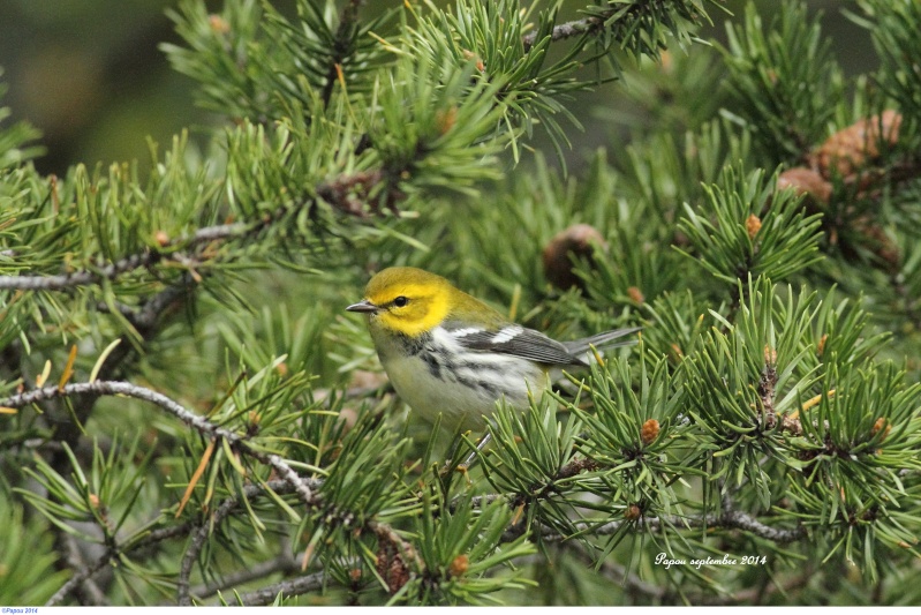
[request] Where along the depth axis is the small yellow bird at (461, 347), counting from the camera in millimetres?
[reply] ~599 mm
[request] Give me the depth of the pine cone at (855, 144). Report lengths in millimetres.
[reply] ~536 mm
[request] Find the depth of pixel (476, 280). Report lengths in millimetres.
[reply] ~590 mm
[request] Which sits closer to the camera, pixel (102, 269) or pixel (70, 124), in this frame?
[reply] Pixel (102, 269)
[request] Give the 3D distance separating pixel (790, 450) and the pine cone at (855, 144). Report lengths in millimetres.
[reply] ~173 mm
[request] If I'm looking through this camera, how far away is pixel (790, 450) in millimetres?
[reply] ~410 mm
